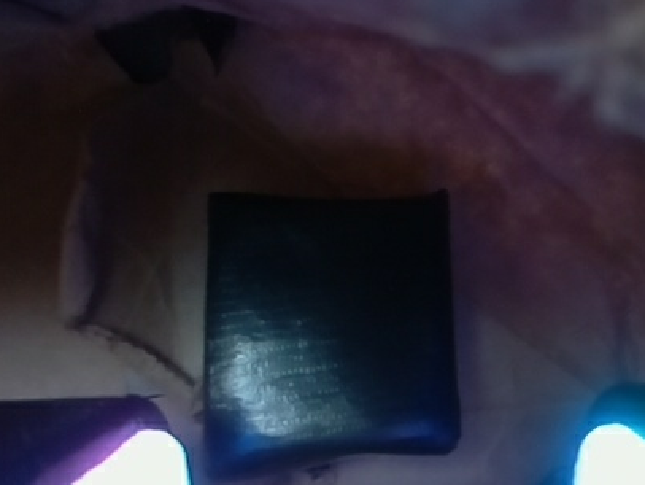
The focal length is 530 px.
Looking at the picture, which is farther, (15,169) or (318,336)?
(15,169)

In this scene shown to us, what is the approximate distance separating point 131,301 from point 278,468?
0.161 ft

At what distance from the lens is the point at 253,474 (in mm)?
82

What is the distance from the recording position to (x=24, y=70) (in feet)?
0.37

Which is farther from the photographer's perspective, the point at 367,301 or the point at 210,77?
the point at 210,77

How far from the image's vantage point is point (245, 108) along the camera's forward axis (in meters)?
0.12

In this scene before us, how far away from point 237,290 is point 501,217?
0.177 feet

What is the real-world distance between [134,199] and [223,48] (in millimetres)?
37

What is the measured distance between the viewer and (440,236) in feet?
0.29

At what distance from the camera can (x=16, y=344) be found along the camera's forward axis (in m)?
0.11

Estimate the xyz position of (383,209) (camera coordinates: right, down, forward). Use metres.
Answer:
(0.010, -0.006, 0.091)

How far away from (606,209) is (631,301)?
1.9 cm

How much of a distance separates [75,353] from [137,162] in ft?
0.14

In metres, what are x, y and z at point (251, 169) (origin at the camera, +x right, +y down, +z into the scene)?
(-0.016, -0.016, 0.117)

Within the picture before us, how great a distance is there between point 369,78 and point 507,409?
7.2cm

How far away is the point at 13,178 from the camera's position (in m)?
0.12

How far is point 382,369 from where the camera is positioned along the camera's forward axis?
0.08 m

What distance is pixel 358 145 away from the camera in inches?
4.37

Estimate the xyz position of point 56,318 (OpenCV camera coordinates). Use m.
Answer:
(-0.055, 0.016, 0.110)

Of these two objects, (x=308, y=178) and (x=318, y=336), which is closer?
(x=318, y=336)

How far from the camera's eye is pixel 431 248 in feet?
0.29
